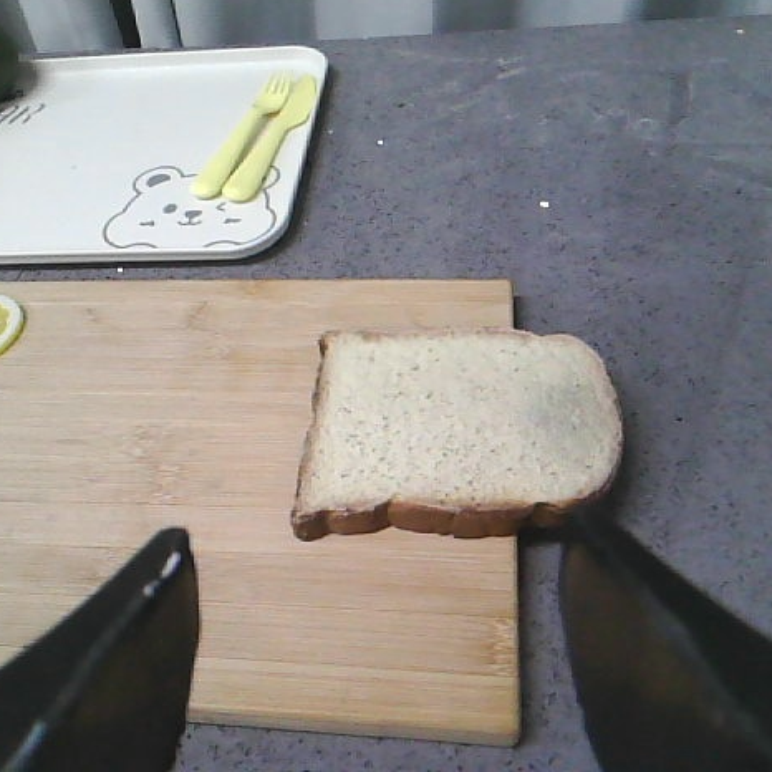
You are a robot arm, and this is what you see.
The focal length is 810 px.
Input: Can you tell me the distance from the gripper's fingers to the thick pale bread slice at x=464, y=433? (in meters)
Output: 0.245
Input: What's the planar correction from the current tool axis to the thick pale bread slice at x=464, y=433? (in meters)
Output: right by 0.037, then down by 0.087
